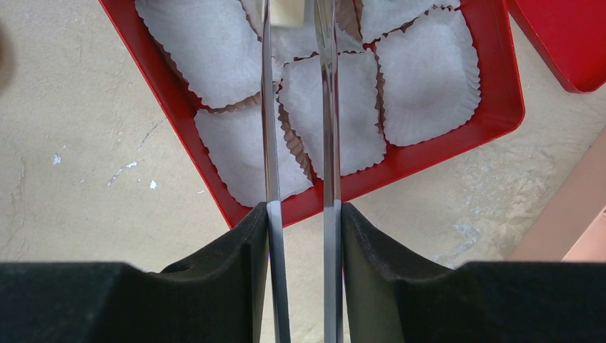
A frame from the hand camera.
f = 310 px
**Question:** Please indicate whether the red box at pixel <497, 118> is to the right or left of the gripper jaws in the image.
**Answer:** Right

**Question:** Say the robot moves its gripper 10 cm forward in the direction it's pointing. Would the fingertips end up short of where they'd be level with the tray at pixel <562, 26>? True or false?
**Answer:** True

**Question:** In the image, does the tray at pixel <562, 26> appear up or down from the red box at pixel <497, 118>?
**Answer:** Up

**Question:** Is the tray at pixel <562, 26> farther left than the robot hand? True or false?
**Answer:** False

